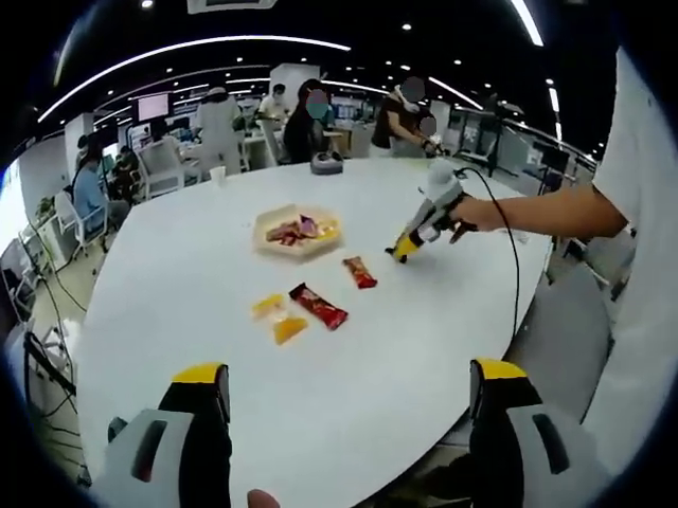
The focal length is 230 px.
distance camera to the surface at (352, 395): 23.6 centimetres
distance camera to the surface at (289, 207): 57.2 centimetres
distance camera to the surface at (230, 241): 47.8 centimetres
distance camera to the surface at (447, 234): 58.1 centimetres
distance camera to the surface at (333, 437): 18.9 centimetres
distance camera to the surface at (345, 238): 52.1 centimetres
